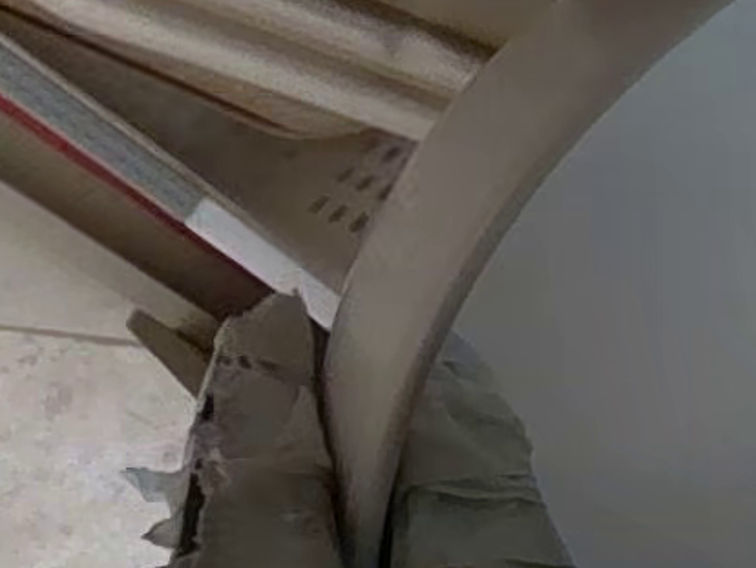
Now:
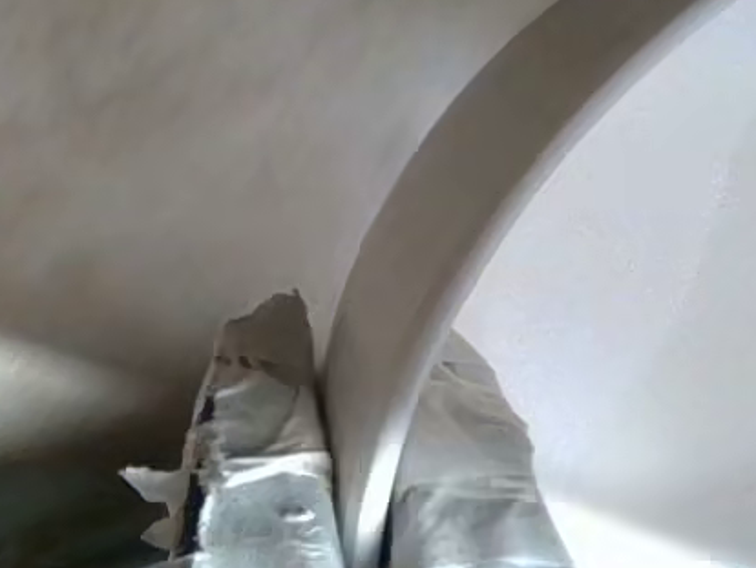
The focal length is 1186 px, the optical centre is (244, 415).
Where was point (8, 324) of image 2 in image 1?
out of view
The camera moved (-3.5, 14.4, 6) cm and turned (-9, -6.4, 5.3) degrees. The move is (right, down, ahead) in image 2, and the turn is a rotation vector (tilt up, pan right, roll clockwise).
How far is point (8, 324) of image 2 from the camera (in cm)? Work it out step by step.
Same point in image 1: out of view, so can't triangulate
Estimated depth ≈ 67.0 cm
